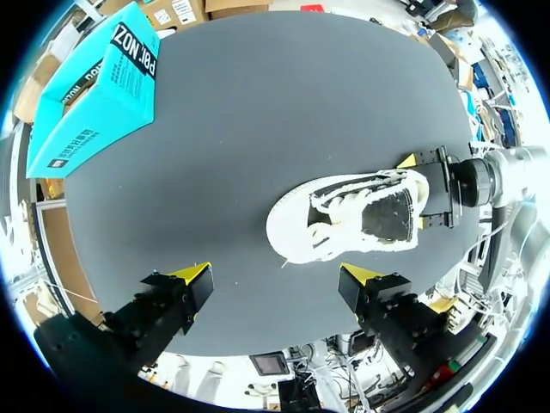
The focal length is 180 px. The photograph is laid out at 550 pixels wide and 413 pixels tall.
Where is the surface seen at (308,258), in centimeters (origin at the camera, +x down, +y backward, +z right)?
(6.8, -21.0, 3.8)

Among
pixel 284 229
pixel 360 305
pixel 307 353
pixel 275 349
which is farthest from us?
pixel 307 353

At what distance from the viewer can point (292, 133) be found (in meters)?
0.246

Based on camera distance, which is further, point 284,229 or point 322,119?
point 322,119

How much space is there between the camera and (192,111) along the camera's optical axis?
0.761ft

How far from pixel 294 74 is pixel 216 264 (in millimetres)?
323

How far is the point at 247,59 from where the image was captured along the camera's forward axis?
23.1 cm

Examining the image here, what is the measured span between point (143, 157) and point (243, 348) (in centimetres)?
39.5

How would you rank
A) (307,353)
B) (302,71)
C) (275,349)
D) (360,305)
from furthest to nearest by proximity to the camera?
1. (307,353)
2. (275,349)
3. (302,71)
4. (360,305)

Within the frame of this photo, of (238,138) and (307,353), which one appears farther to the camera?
(307,353)

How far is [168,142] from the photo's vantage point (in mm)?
233

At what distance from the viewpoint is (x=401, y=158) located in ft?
0.863

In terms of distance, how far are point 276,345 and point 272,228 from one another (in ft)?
0.827

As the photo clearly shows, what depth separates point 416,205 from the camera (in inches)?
5.98

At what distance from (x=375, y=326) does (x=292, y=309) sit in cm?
24.0

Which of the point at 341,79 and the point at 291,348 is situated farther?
the point at 291,348

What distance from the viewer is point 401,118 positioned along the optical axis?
0.257 metres

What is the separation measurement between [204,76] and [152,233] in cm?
27.0

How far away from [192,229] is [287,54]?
32.5 centimetres

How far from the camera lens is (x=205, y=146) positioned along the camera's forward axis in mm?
238

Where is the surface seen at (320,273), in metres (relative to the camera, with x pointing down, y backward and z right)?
(0.112, -0.266, 0.070)

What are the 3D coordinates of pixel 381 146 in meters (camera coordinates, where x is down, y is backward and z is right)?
(-0.093, -0.258, 0.176)

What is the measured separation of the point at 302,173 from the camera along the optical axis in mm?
252
